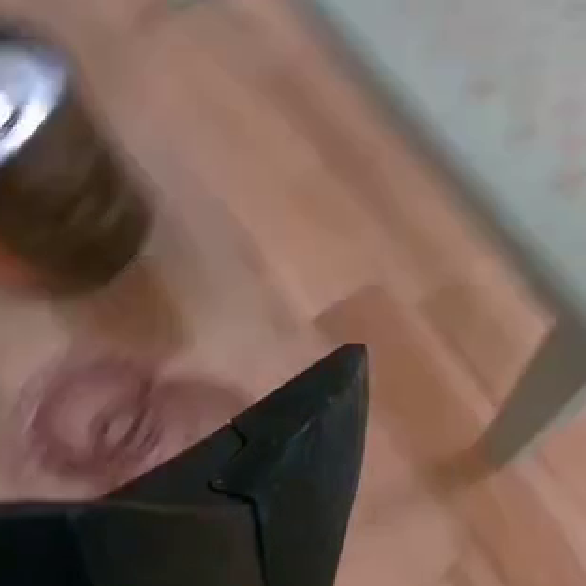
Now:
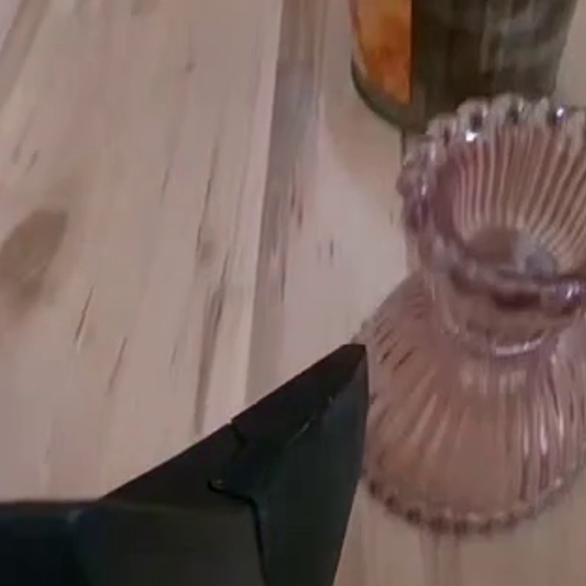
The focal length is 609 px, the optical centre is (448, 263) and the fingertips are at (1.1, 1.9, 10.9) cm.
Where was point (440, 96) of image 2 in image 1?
[61, 266]
